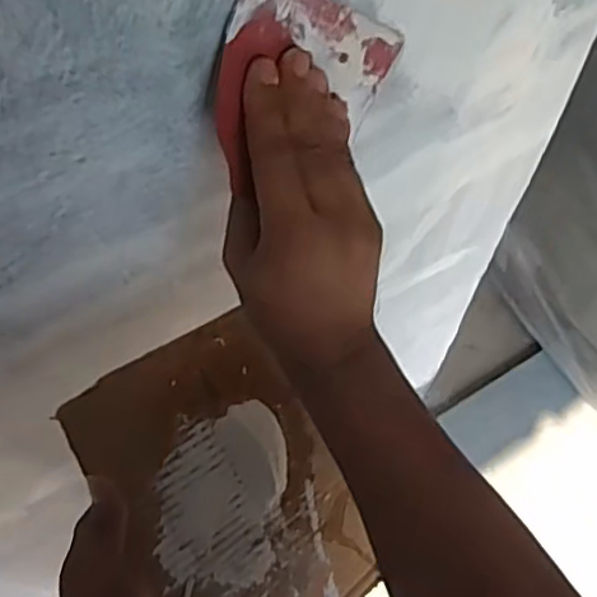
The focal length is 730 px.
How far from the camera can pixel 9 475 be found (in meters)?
0.582

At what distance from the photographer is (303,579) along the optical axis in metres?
0.506

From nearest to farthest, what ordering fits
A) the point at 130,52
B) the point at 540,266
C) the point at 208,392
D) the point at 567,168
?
the point at 130,52 < the point at 208,392 < the point at 567,168 < the point at 540,266

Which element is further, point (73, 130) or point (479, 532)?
point (479, 532)

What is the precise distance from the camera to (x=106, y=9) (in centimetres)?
29.9

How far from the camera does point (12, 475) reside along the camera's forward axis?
1.926 feet

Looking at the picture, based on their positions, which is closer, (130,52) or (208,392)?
(130,52)

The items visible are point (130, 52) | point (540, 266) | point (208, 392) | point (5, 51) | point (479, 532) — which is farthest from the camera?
point (540, 266)

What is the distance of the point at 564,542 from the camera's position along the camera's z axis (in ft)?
4.767

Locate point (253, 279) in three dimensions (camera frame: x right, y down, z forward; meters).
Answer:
(-0.023, -0.010, 0.379)

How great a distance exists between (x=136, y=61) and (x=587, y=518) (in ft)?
4.684

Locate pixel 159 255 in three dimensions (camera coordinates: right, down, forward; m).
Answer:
(-0.087, -0.027, 0.457)

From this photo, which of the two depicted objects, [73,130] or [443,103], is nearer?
[73,130]

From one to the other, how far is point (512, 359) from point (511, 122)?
1.105 m

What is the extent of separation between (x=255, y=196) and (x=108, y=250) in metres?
0.110

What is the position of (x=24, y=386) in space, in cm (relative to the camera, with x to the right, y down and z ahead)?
(-18.7, 6.0, 48.9)

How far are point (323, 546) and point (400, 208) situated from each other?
26.8 cm

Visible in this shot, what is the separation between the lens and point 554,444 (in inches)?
60.03

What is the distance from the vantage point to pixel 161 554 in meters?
0.432

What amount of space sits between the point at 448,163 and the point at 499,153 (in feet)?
0.199

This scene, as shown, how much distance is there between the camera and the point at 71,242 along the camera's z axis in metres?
0.398

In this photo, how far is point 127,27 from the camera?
312 millimetres

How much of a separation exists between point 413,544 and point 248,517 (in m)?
0.129
